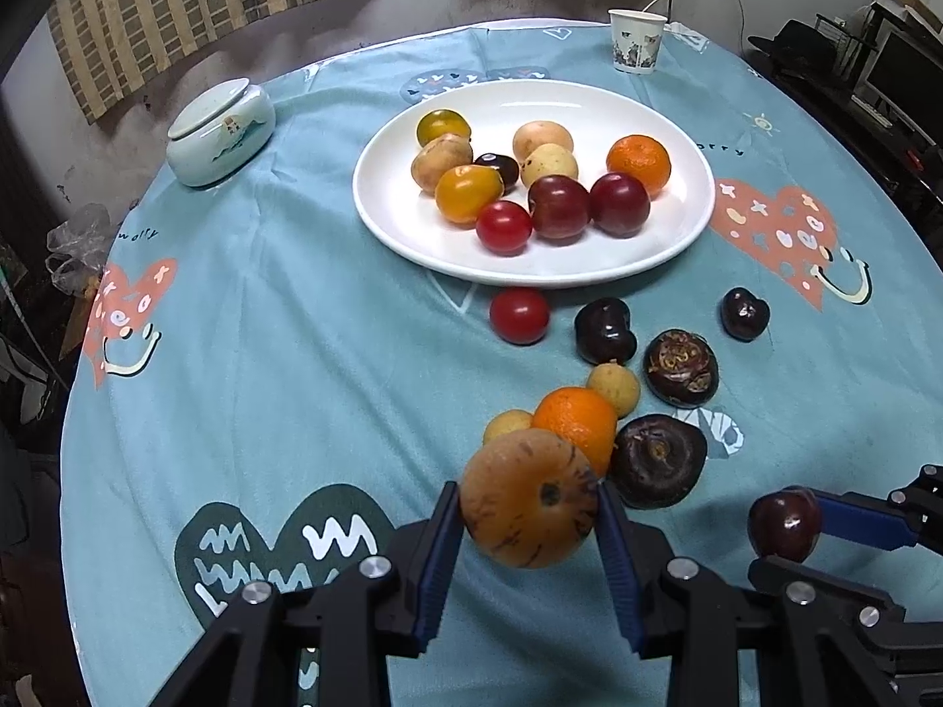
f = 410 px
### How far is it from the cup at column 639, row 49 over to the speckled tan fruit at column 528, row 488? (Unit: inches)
20.1

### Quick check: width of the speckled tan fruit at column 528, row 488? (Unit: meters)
0.037

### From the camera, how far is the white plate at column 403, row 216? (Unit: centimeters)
24.5

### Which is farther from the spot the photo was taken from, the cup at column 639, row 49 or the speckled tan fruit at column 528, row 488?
cup

